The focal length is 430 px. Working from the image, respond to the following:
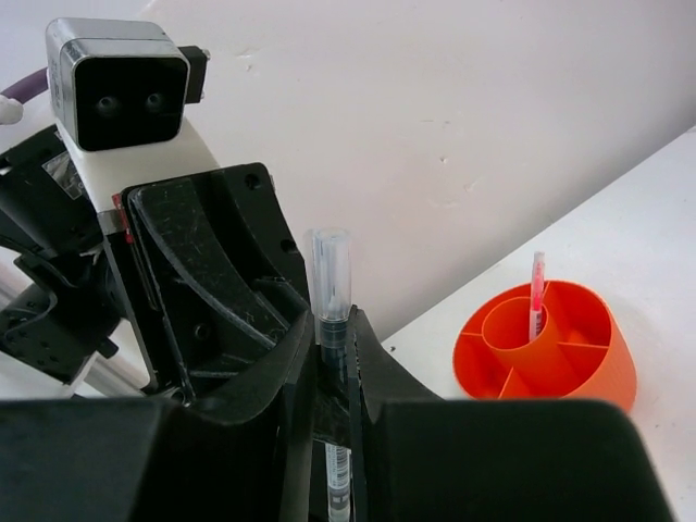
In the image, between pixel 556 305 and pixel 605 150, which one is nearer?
pixel 556 305

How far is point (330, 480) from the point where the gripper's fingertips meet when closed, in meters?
0.07

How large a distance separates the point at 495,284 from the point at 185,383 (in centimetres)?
51.7

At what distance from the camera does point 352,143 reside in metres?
0.59

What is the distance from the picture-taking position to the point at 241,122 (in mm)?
570

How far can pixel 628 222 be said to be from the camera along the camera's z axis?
0.54 meters

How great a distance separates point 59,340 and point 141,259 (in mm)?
136

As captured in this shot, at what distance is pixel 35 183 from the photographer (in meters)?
0.20

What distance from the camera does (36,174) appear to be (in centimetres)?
20.3

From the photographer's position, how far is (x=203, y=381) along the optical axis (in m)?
0.17

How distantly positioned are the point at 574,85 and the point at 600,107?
5.3cm

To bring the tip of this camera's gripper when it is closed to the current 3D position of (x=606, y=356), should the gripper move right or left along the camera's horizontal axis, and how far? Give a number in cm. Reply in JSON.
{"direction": "right", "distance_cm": 20.3}

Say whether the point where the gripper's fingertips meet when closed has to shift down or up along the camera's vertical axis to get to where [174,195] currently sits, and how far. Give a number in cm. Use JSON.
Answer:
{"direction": "up", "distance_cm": 4.5}

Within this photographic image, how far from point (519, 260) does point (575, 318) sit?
0.694ft

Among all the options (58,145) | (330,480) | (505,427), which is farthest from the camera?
(58,145)

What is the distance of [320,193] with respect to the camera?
618 millimetres

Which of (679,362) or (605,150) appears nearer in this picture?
(679,362)

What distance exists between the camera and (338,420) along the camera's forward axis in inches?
5.81

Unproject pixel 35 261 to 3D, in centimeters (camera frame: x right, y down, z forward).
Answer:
(-17.5, -0.1, 23.6)

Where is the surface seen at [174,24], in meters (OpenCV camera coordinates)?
(-0.214, -0.292, 0.518)

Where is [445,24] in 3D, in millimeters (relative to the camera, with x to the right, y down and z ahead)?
(121, -304, 541)

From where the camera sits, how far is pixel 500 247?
26.56 inches

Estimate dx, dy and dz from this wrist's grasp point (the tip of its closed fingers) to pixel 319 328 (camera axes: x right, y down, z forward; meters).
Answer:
(-0.005, 0.002, -0.006)

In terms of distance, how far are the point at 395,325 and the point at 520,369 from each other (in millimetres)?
356

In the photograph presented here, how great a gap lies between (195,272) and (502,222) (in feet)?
1.93

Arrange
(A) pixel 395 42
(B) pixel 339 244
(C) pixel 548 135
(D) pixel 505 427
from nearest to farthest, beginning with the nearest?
(D) pixel 505 427 < (B) pixel 339 244 < (A) pixel 395 42 < (C) pixel 548 135

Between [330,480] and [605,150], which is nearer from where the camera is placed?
[330,480]
